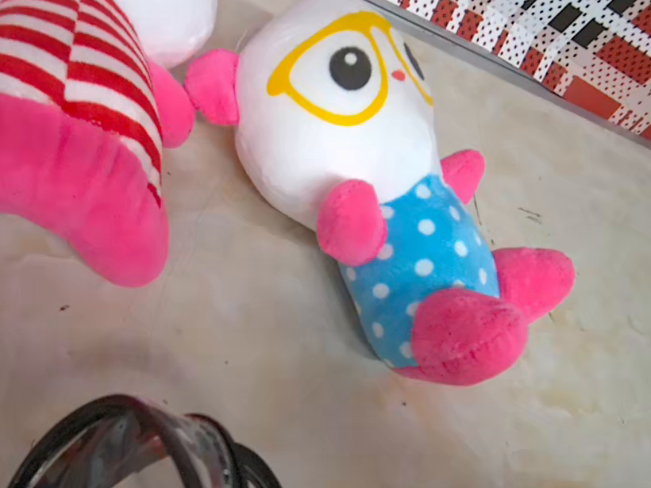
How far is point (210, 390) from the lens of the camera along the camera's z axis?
0.23 meters

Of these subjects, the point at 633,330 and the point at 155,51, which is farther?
the point at 633,330

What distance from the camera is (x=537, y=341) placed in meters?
0.39

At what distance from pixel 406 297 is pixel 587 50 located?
450 millimetres

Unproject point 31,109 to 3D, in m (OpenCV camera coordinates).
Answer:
(-0.096, -0.041, 0.164)

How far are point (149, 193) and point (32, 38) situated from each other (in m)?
0.06

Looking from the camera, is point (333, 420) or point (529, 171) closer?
point (333, 420)

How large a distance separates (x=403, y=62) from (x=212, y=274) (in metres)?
0.14

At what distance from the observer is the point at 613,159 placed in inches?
22.95

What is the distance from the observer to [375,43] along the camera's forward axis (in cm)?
27.8

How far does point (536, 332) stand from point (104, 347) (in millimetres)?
292

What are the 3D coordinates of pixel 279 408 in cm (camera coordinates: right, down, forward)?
(-2.3, 7.4, 25.2)

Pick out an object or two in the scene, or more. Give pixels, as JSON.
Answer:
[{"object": "case", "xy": [95, 486]}]

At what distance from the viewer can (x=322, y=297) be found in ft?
0.98

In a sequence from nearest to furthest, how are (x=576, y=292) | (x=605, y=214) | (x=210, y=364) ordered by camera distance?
(x=210, y=364) → (x=576, y=292) → (x=605, y=214)

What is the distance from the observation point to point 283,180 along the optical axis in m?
0.26

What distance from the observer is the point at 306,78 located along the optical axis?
0.26 m

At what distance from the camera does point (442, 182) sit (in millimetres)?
291
